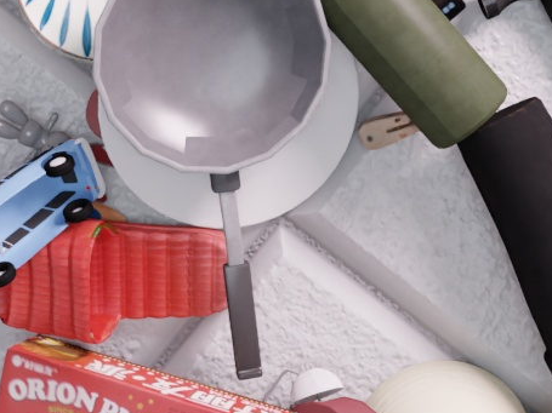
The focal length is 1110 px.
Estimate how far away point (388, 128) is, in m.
0.885
